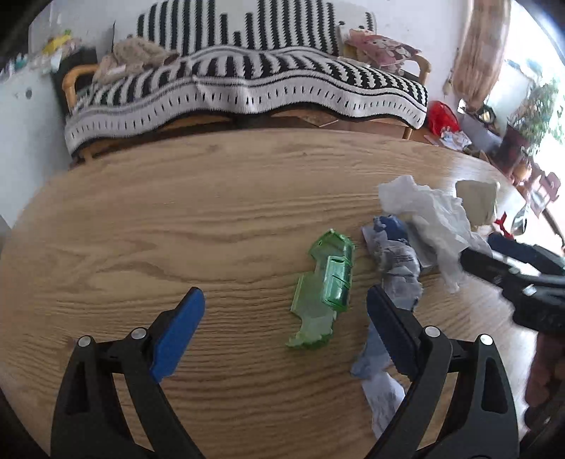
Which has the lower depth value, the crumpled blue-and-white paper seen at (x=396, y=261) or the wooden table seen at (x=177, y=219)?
The crumpled blue-and-white paper.
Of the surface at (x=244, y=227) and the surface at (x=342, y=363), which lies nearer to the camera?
The surface at (x=342, y=363).
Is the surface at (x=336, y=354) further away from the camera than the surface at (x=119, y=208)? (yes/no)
No.
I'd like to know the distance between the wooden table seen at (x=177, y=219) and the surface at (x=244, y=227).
6.6 cm.
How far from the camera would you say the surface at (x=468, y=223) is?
13.9 cm.
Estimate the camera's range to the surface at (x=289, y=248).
17.4 cm.
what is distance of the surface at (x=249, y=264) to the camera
16.3 cm.
